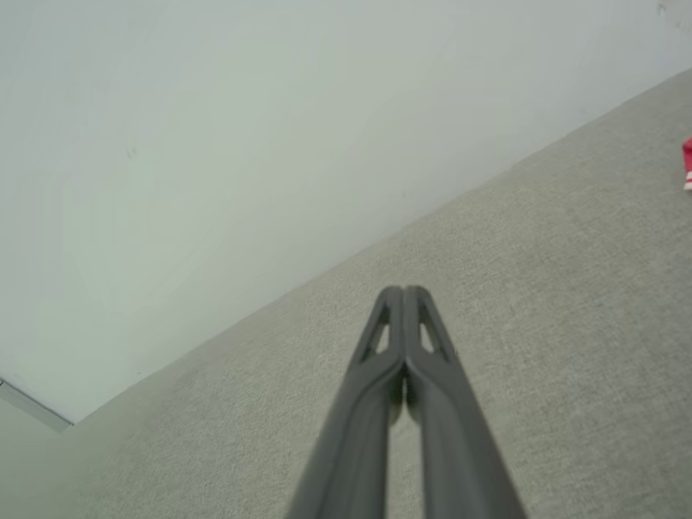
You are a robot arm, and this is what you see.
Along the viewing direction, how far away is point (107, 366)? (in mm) 950
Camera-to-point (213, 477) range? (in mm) 321
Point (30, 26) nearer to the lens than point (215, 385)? No.
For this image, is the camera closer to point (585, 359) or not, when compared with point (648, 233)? Yes.
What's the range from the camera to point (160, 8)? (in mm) 582
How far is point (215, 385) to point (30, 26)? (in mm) 559
